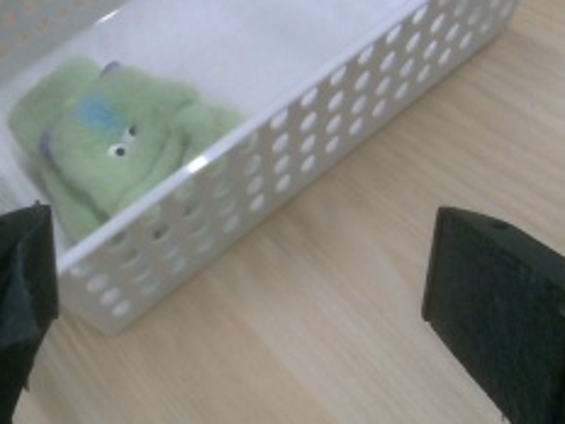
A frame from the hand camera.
In three-dimensional space, how far apart are the spot at pixel (x=62, y=220) and the basket at (x=359, y=54) in meters? No need to be exact. -> 0.16
Hey, which is nearer the camera, the spot at pixel (x=62, y=220) or the basket at (x=359, y=54)? -> basket at (x=359, y=54)
What is the depth value of the toy at (x=118, y=140) in meters? No need to be exact. -> 0.24
Nearer to camera: the spot at pixel (x=361, y=281), or the spot at pixel (x=122, y=57)? -> spot at pixel (x=361, y=281)
What distance is the spot at pixel (x=59, y=159) from the camera at in meters? No need to be exact. -> 0.23
What's the straight distance from the spot at pixel (x=59, y=159) over to the toy at (x=118, y=140) in meters? No need to be exact. -> 0.03
